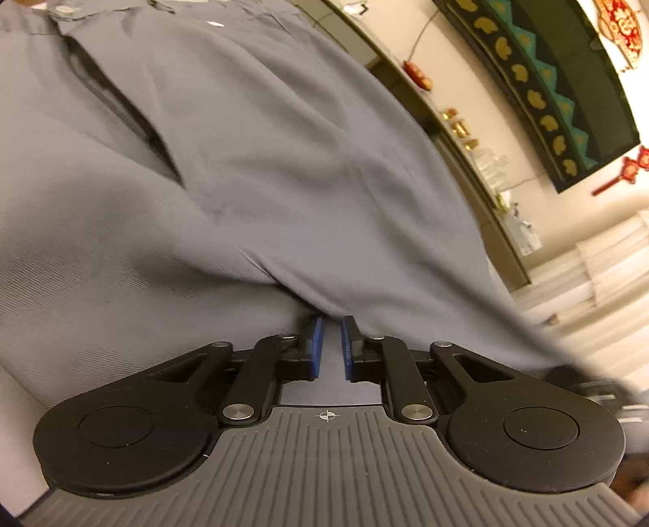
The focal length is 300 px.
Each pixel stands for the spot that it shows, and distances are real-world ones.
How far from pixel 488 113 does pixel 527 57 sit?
50.8 cm

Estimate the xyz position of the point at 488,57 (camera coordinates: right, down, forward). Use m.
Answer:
(0.943, -1.200, 1.364)

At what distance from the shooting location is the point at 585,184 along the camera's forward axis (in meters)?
1.675

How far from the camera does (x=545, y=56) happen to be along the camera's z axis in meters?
1.189

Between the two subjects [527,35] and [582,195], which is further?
[582,195]

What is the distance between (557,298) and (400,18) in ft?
7.379

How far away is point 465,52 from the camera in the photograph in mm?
1454

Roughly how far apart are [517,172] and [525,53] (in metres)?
0.879

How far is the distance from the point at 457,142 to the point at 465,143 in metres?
0.322

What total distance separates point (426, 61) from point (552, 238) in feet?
5.642

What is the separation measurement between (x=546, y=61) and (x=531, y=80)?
18.5cm

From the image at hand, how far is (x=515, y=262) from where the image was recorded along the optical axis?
1.856 metres

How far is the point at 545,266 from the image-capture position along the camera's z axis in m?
1.979

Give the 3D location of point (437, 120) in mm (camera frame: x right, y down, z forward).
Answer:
(601, -776, 1536)

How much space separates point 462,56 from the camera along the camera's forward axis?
1475 millimetres

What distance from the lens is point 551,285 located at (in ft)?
6.182

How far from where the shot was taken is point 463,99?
1664mm

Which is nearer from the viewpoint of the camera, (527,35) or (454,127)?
(527,35)

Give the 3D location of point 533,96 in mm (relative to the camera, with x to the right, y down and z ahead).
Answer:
(1255, -1004, 1396)

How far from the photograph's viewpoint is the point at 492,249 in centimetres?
185.3

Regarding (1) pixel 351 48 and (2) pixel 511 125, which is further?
(2) pixel 511 125
